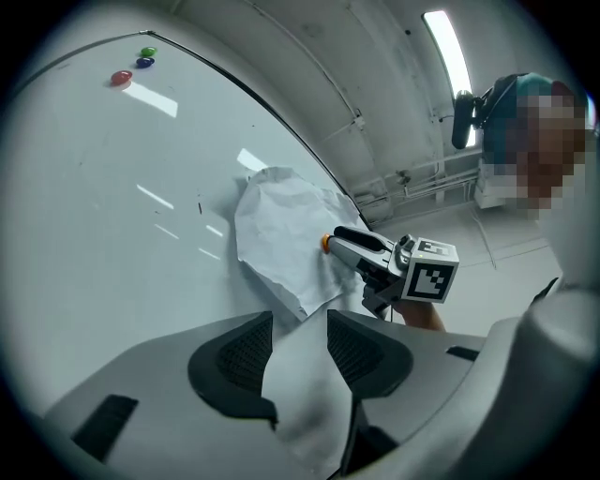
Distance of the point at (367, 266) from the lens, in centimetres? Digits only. 19.9
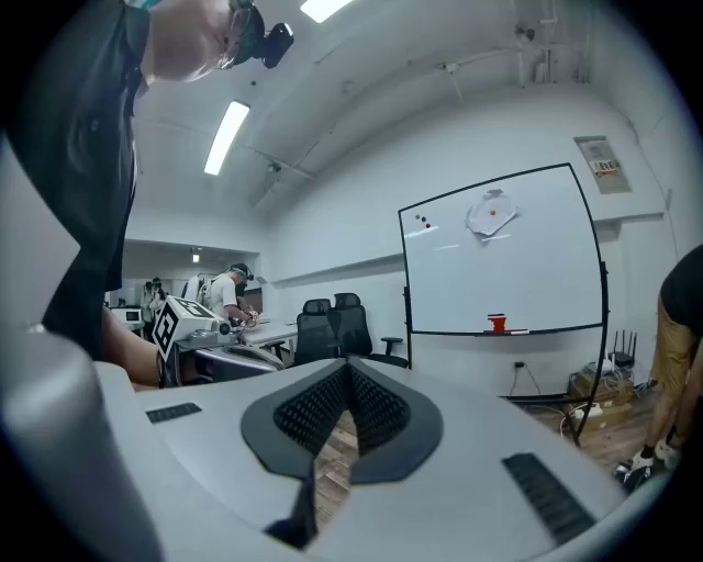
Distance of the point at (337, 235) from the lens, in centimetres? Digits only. 212.4
